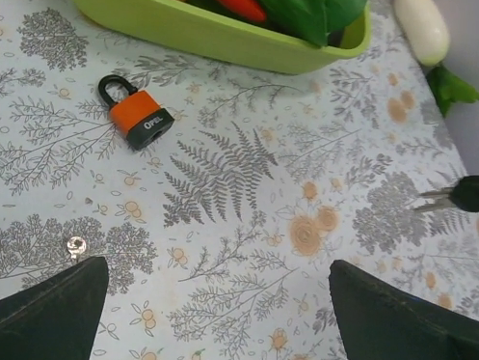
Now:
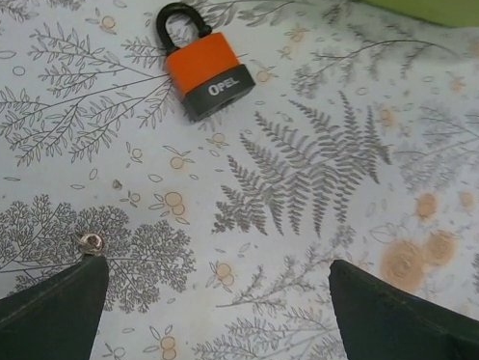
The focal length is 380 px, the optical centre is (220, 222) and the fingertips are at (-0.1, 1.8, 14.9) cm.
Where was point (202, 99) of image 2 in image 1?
[140, 133]
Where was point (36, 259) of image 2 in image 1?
[35, 263]
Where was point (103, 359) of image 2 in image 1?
[99, 335]
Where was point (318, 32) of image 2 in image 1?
[208, 85]
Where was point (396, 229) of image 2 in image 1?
[294, 209]
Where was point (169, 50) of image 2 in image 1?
[110, 105]
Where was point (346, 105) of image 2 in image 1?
[238, 130]
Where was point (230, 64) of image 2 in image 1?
[155, 108]
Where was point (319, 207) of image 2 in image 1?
[236, 200]
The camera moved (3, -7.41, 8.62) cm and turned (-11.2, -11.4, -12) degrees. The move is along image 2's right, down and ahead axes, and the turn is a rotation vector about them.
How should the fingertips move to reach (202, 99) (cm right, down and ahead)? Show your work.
Same point in image 1: (140, 133)
Lens distortion: small
Corrected for the turn = (140, 133) rotated by (11.2, 11.4, 12) degrees = (243, 45)
Disparity in y = 45 - 99 = -54 px
Pixels from centre = 45 - 222 = -177 px
Depth = (focal length * move down - pixels from centre * move ahead) / disparity = (380 * (-7.41) - (-177) * 8.62) / (-54) = (-2815.8 - (-1525.74)) / (-54) = -1290.06 / (-54) = 23.9 cm
Right of the camera = (x - centre x) * depth / focal length = (202 - 220) * 23.9 / 380 = -1.1 cm
Down from the camera = (y - centre y) * depth / focal length = (99 - 222) * 23.9 / 380 = -7.7 cm
Offset = (right, down, depth) - fingertips = (-1.1, -7.7, 23.9) - (-0.1, 1.8, 14.9) = (-1.0, -9.5, 9.0) cm
Would closing now pinch that exact spot? no
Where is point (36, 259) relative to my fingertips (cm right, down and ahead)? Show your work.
Same point in image 1: (35, 263)
Lens distortion: small
Corrected for the turn = (35, 263) rotated by (11.2, 11.4, 12) degrees = (124, 159)
Disparity in y = 159 - 259 = -100 px
Pixels from centre = 159 - 222 = -63 px
Depth = (focal length * move down - pixels from centre * move ahead) / disparity = (380 * (-7.41) - (-63) * 8.62) / (-100) = (-2815.8 - (-543.06)) / (-100) = -2272.74 / (-100) = 22.7 cm
Right of the camera: about -11.2 cm
Down from the camera: about 2.2 cm
Offset = (right, down, depth) - fingertips = (-11.2, 2.2, 22.7) - (-0.1, 1.8, 14.9) = (-11.1, 0.4, 7.8) cm
Would closing now pinch that exact spot? no
